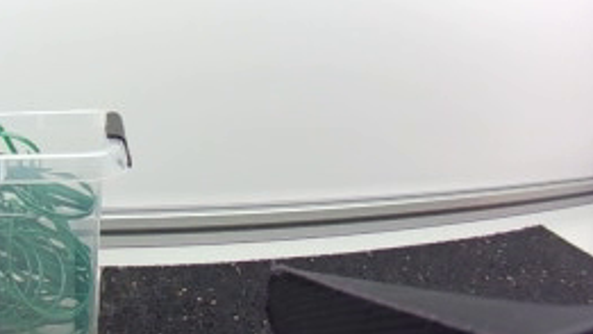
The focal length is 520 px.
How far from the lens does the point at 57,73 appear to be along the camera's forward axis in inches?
21.52

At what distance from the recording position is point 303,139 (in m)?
0.676

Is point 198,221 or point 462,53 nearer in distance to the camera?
point 198,221

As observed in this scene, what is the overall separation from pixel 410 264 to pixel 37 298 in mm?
400

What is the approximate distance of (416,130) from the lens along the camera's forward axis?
737mm

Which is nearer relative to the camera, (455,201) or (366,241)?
(366,241)

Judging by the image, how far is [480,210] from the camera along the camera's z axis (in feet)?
2.517

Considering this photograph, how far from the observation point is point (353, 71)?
68.0 centimetres

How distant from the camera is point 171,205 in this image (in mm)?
630

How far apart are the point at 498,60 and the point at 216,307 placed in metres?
0.587

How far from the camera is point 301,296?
0.095 metres

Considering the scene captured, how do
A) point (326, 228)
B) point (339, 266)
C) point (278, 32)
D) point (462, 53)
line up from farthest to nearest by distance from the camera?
point (462, 53) → point (326, 228) → point (278, 32) → point (339, 266)

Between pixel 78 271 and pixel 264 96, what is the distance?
388 mm

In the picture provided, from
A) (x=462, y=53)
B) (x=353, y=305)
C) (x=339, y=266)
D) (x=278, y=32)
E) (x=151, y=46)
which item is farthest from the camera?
(x=462, y=53)

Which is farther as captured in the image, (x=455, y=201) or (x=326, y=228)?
(x=455, y=201)

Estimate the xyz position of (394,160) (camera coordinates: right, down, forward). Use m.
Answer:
(0.142, -0.008, 0.734)

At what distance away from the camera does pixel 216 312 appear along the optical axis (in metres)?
0.434

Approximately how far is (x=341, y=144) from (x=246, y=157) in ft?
0.441

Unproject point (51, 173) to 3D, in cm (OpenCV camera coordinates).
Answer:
(-13.5, 0.5, 26.3)

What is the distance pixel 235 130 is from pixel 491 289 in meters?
0.362

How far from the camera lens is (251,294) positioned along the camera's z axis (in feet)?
1.547

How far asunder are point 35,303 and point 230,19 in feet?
1.379

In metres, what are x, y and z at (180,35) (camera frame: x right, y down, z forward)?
(-0.133, -0.157, 0.588)
